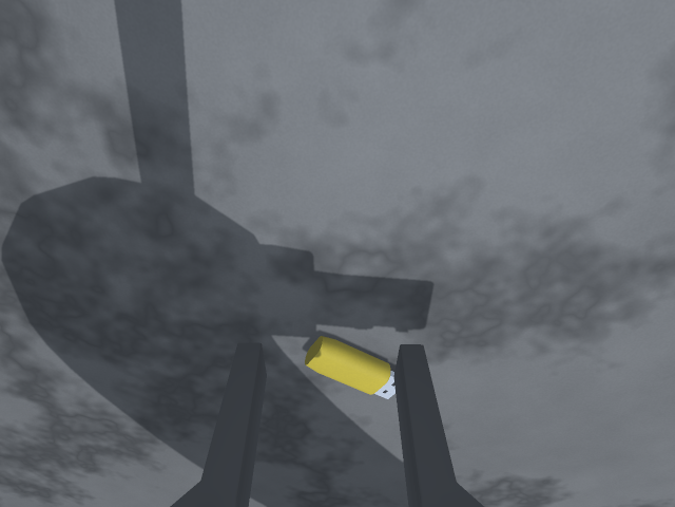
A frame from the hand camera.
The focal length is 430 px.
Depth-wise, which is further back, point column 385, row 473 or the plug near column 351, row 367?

Of the pair point column 385, row 473 and the plug near column 351, row 367, the one farther out is point column 385, row 473.

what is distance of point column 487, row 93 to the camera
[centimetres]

Along the camera's viewing axis, point column 487, row 93 is 11.0 cm out.

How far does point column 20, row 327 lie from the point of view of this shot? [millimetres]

From the viewpoint of this photo, point column 20, row 327 is 180 mm away.

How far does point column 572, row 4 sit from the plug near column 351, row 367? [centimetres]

The segment joining the plug near column 351, row 367 and point column 572, row 4 has a length of 13.1 cm.

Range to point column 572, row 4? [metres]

From the viewpoint of this photo, point column 572, row 4 is 0.097 m away.

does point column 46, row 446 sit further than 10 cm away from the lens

yes

